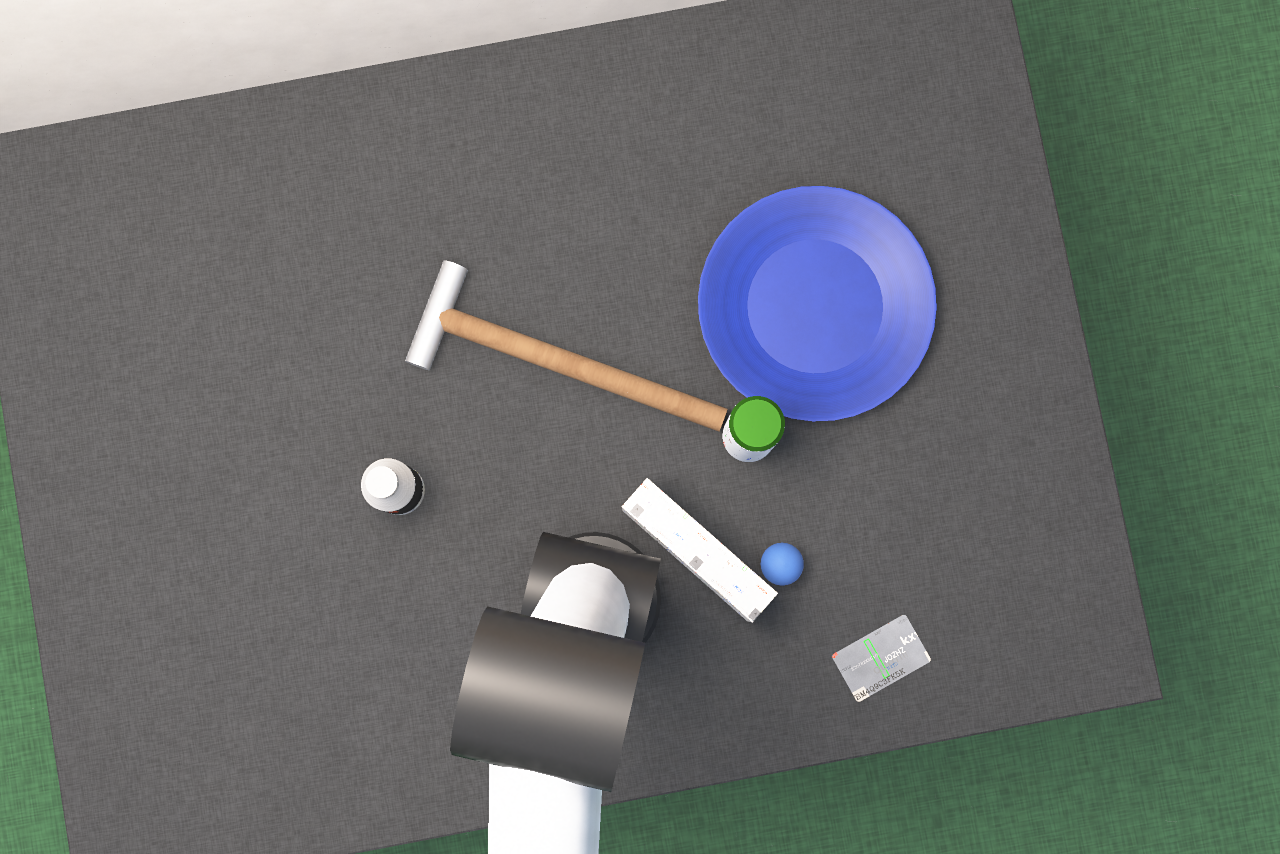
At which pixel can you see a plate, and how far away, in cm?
(817, 302), 173.2 cm

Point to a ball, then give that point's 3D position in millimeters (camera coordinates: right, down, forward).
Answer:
[782, 564], at (141, 136, 1667)

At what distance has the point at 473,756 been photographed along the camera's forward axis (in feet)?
3.679

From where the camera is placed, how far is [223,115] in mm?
1756

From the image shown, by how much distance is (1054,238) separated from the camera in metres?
1.742

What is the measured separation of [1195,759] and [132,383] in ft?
5.009

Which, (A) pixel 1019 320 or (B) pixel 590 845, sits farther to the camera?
(A) pixel 1019 320

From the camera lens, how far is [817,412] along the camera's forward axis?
1.704 m

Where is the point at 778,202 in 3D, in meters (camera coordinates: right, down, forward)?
(0.141, -0.229, 1.726)

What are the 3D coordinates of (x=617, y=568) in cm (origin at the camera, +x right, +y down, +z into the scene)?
(-2.0, 12.6, 150.3)

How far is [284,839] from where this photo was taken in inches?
66.28

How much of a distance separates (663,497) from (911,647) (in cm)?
30.2

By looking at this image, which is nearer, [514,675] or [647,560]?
[514,675]

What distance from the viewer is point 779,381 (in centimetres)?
171.8

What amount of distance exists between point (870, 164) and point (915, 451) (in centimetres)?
30.1

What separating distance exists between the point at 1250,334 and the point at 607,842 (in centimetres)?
116.3

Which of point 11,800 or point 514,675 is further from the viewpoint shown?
point 11,800

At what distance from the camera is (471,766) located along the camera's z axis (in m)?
1.690

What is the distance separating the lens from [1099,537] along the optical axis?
1712 mm
